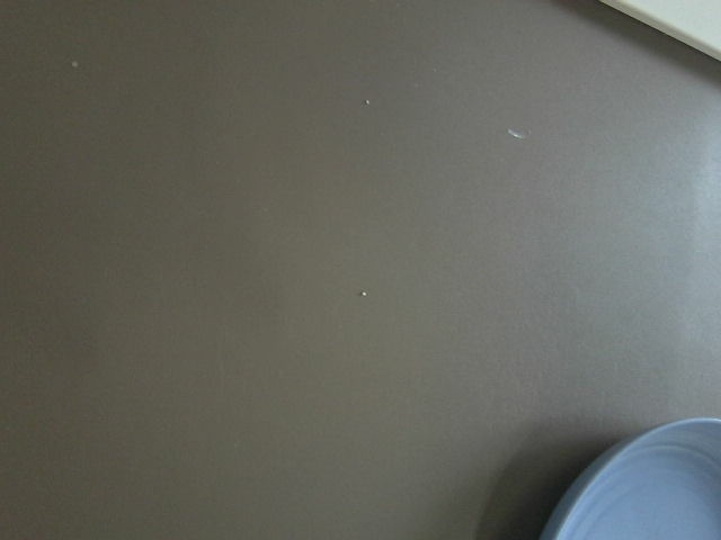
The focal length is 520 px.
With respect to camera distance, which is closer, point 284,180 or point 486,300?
point 284,180

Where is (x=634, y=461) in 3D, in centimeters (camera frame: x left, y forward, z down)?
(-15.7, 30.0, 10.9)

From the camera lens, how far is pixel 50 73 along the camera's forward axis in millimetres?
220

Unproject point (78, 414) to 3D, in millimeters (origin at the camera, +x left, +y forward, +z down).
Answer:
(118, 218, 59)

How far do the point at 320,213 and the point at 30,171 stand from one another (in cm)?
12.4

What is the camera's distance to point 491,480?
11.00 inches

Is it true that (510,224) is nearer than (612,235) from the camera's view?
Yes

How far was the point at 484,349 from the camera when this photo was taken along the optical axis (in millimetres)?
282

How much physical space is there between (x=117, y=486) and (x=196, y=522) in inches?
1.48

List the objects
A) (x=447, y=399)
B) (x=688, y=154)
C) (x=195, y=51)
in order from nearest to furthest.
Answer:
(x=195, y=51) → (x=447, y=399) → (x=688, y=154)

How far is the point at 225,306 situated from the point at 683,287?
28.0 centimetres

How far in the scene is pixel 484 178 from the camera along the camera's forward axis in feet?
0.939

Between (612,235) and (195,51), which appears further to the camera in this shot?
(612,235)

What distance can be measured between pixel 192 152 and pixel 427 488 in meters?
0.201

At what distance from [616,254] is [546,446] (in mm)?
120

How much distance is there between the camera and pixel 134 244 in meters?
0.228

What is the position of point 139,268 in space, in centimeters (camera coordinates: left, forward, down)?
(9.6, 22.8, -0.2)

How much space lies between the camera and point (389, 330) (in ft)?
0.867

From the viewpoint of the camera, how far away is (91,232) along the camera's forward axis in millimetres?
222

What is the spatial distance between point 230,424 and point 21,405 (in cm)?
8.4

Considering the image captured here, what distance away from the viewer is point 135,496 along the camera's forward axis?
224 mm

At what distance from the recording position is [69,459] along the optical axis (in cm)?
21.6

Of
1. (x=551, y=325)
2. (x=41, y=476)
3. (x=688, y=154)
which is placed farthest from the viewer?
(x=688, y=154)
